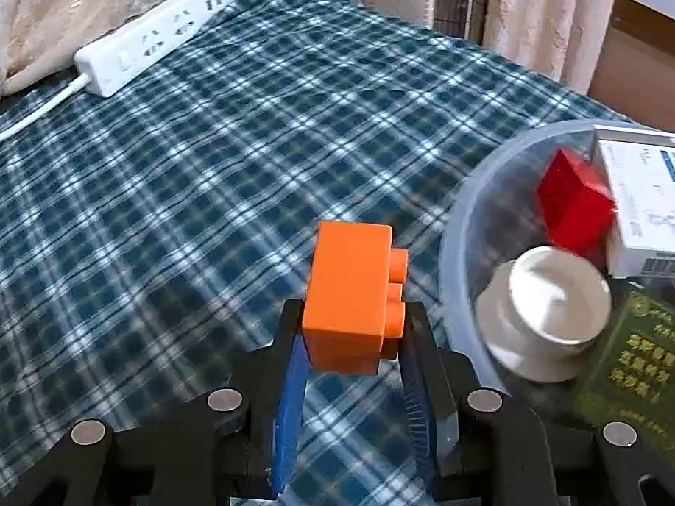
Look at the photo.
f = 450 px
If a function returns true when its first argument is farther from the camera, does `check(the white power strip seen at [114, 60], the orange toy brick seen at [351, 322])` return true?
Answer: Yes
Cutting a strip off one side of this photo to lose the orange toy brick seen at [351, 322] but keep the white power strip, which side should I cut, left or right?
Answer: Right
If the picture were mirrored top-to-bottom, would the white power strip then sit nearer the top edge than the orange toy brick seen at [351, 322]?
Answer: No
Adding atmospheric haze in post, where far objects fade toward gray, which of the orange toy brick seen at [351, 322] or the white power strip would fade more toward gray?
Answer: The white power strip
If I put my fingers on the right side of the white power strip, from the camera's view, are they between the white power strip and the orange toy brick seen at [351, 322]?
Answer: Yes
